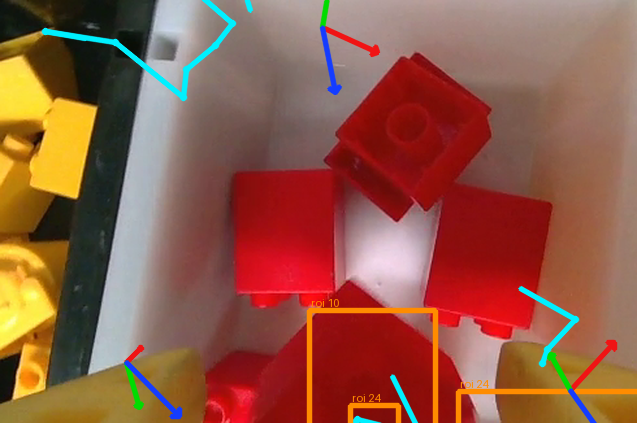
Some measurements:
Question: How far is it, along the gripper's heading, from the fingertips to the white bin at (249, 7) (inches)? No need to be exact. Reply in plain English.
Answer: 3 inches from the fingertips.

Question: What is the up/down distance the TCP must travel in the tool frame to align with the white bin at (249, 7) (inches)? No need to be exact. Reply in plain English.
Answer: You need 2 inches up.

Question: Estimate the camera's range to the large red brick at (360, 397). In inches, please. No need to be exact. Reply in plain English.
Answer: The camera is 4 inches from the large red brick at (360, 397).

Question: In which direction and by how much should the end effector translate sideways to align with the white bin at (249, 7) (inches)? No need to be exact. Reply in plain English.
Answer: I'd say 1 inch to the left.

